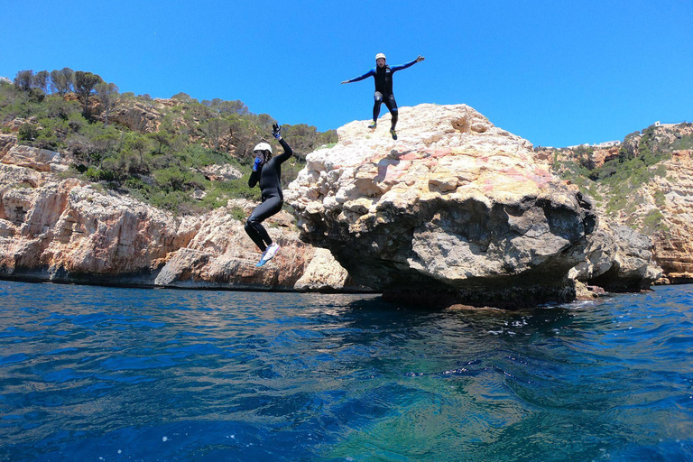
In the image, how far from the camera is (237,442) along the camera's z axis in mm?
2512

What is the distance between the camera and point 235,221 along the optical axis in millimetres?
22766

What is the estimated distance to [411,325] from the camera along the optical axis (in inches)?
297

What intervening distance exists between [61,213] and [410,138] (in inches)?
798

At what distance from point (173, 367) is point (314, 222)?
778 cm

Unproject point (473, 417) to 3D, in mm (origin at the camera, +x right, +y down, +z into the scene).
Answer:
(1023, 1503, 3021)

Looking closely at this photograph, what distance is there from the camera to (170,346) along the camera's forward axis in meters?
5.19

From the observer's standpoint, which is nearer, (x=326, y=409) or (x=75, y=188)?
(x=326, y=409)

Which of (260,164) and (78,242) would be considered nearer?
(260,164)

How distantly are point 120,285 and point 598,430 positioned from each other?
22.5 m

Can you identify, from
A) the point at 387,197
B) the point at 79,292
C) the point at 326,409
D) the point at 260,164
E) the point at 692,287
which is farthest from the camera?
the point at 692,287

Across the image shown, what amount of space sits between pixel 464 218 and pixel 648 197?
33473 mm

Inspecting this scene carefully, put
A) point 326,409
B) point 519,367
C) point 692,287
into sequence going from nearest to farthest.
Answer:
point 326,409, point 519,367, point 692,287

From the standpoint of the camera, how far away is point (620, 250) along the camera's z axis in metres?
15.5

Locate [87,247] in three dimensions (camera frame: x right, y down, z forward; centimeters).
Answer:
(-1348, 87, 1947)

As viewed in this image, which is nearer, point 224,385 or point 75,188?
point 224,385

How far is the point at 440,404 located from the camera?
3299mm

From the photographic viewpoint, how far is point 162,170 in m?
29.1

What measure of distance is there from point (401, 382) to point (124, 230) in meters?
20.7

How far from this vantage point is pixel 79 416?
2824 mm

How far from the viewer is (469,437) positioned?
268cm

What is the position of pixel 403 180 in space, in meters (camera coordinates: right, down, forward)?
(1.40, -1.25, 9.17)

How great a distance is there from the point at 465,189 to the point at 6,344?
8.08 meters
